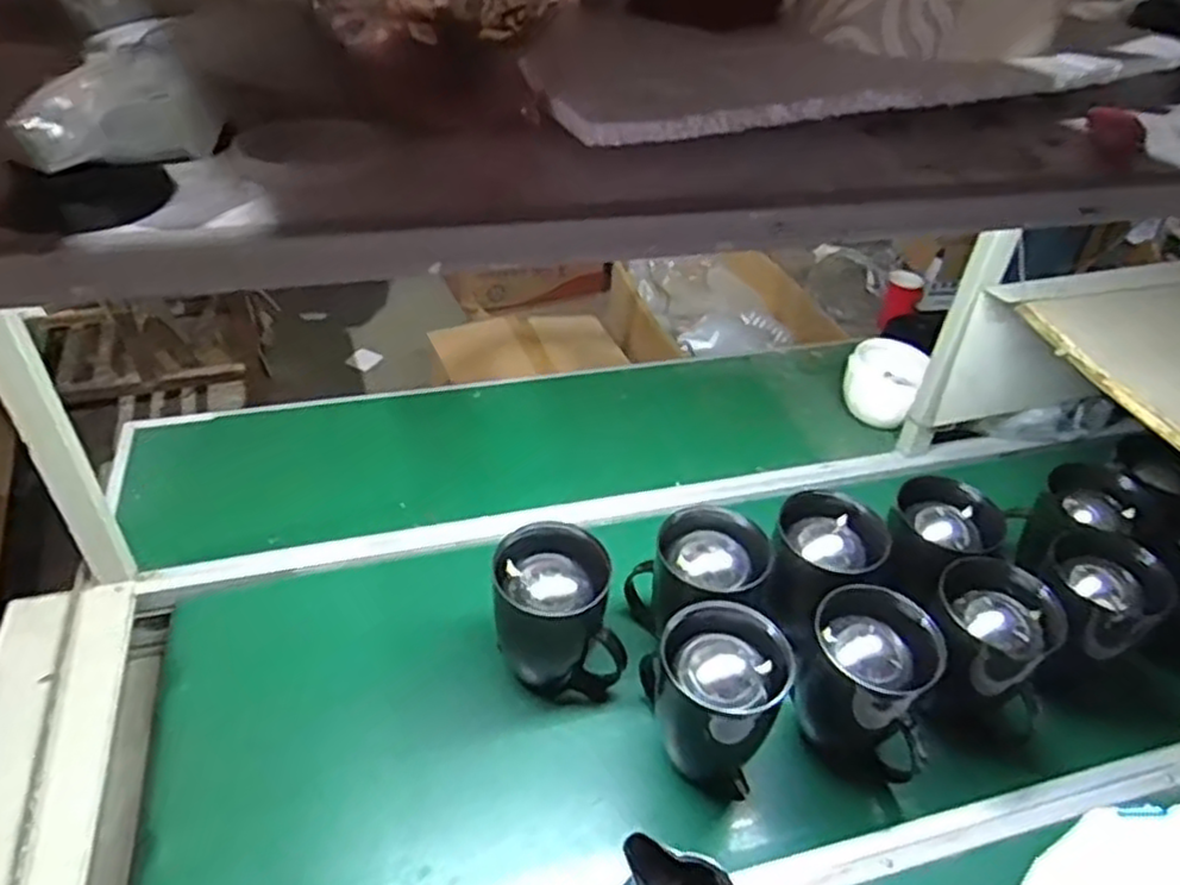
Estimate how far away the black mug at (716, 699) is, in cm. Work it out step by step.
Opposite edges: (748, 607), (680, 775)
True span ≈ 19.3 cm
Span in the image = √((748 − 680)² + (775 − 607)²) = 181 px
Focal length ≈ 790 px
Distance from the camera = focal length × true span / span in the image = 790 × 19.3 / 181 = 84.2 cm
